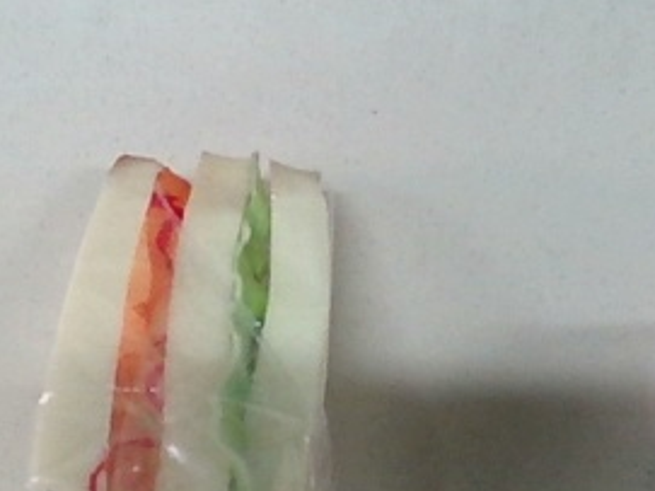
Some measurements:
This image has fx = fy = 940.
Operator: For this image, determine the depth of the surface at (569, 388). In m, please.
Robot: 0.211 meters.
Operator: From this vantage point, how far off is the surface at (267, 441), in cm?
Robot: 14.8 centimeters.
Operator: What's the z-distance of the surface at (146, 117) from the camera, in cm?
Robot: 20.9 centimeters.
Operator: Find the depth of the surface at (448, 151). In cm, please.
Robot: 20.9 centimeters.
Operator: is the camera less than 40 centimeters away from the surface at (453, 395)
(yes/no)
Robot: Yes.
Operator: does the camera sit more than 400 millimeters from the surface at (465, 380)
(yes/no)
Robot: No.
